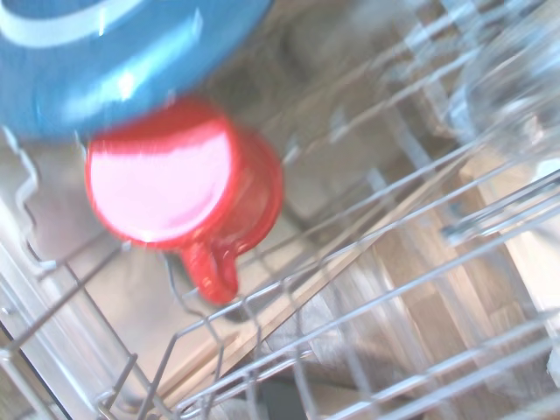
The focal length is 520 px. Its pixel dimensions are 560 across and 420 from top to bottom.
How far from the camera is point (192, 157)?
0.257m

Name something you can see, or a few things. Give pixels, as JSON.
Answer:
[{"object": "handle", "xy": [208, 268]}]

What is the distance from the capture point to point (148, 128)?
0.260 meters

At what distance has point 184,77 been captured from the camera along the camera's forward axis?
23.0 centimetres

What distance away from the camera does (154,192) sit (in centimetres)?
26.0

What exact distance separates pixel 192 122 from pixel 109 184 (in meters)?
0.051

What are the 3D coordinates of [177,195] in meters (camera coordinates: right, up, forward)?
(-0.054, 0.009, 0.259)

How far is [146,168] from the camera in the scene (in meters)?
0.260

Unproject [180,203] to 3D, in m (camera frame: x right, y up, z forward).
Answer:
(-0.053, 0.005, 0.259)

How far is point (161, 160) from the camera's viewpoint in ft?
0.851

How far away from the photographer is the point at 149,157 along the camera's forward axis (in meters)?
0.260

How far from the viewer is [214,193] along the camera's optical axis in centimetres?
25.7
